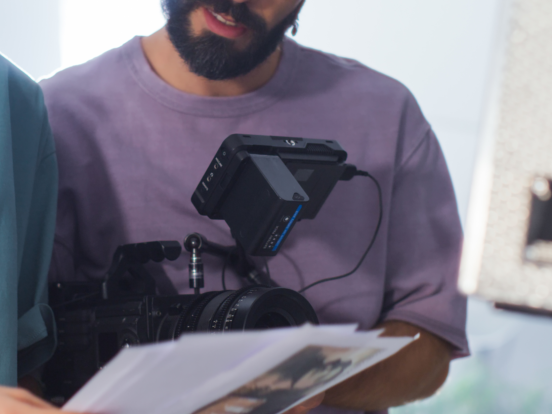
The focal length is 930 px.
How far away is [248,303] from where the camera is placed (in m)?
0.85

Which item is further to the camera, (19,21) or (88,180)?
(19,21)

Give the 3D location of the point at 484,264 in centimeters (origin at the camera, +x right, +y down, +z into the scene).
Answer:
(11, 3, 52)

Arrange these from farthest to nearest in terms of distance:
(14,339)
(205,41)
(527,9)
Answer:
(205,41)
(14,339)
(527,9)

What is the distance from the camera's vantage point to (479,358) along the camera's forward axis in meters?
3.17

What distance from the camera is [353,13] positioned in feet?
9.58

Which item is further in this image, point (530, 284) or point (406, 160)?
point (406, 160)

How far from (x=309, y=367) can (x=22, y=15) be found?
238 centimetres

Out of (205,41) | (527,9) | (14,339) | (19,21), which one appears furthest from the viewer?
(19,21)

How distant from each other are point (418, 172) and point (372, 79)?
136 millimetres

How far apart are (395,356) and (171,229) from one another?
0.31 meters

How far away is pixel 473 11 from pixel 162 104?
79.8 inches

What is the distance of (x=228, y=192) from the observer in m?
0.95

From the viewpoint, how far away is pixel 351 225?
3.79 ft

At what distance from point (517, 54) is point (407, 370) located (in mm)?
679

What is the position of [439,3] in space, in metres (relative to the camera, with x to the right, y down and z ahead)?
(0.51, -0.64, 2.95)

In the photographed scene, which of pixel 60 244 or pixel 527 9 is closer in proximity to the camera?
pixel 527 9

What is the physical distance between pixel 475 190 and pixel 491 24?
8.63ft

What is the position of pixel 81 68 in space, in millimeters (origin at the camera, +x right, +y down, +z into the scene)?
(-254, -181, 1190)

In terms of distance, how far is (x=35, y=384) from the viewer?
3.46 ft

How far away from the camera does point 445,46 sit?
295 cm

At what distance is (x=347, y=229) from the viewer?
115 cm

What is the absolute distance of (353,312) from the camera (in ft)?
3.70
